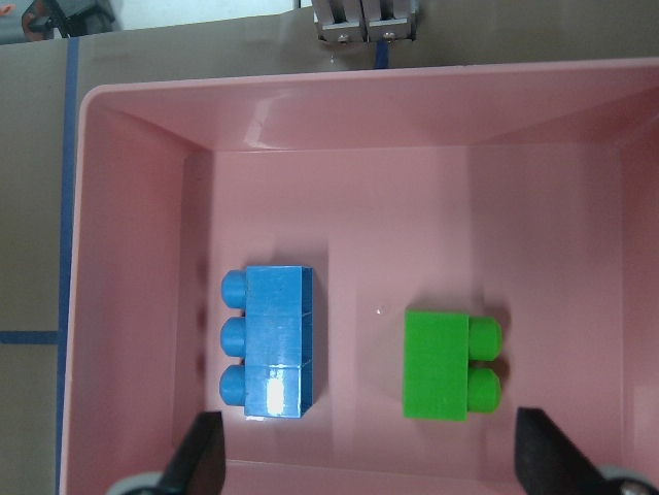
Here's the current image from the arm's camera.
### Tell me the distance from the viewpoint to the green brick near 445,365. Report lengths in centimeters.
roughly 28.6 centimeters

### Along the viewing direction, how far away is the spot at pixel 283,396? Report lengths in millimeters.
roughly 299 millimeters

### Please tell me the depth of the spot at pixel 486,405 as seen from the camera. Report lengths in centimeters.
roughly 28.6 centimeters

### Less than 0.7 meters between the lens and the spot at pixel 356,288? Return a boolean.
true

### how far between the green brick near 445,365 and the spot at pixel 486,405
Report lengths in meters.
roughly 0.034 meters

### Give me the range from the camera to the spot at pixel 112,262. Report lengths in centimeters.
roughly 28.3 centimeters

